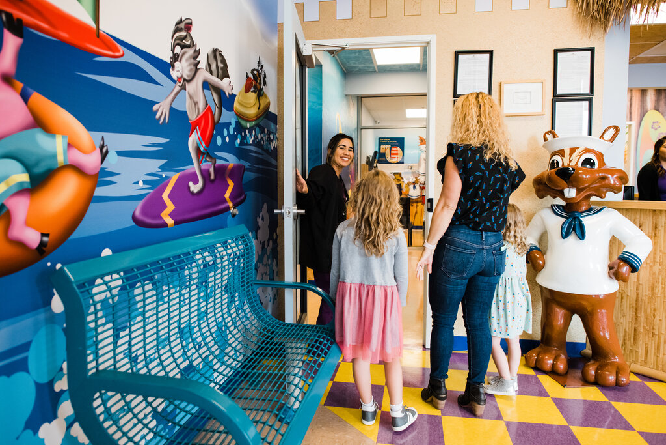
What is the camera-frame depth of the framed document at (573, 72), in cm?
260.2
